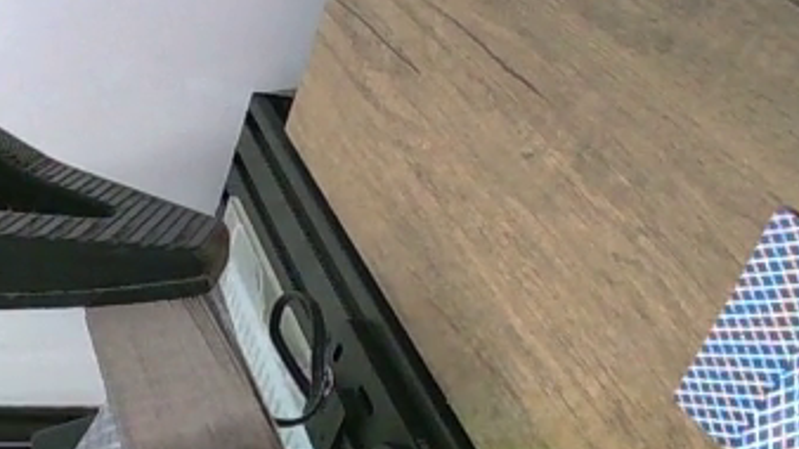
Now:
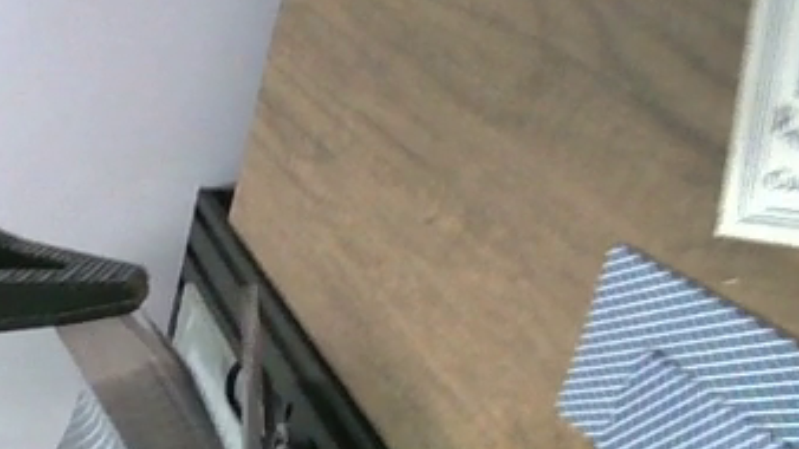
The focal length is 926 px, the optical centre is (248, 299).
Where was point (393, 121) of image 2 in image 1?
[494, 33]
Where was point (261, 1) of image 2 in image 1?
out of view
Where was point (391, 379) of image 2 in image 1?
[463, 332]
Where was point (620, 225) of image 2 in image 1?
[789, 186]
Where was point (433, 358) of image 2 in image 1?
[518, 315]
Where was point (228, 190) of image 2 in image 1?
[286, 97]
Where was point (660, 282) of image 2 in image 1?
out of view
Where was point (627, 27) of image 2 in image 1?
out of view
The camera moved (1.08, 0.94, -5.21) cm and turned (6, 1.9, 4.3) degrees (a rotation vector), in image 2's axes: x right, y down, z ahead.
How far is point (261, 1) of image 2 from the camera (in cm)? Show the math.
Match in image 1: out of view, so can't triangulate
Estimated depth ≈ 59.0 cm
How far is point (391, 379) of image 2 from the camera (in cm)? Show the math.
Match in image 1: (463, 332)
Lens distortion: small
Without the rotation = (463, 332) rotated by (-6, -1.9, -4.3) degrees = (438, 414)
Disparity in x = 438 - 391 = 47 px
Pixels from centre = 438 - 248 = 190 px
Depth = (focal length · move right - pixels from centre · move ahead) / disparity = (926 · 1.08 - 190 · (-5.21)) / 47 = (1000.08 - (-989.9)) / 47 = 1989.98 / 47 = 42.3 cm
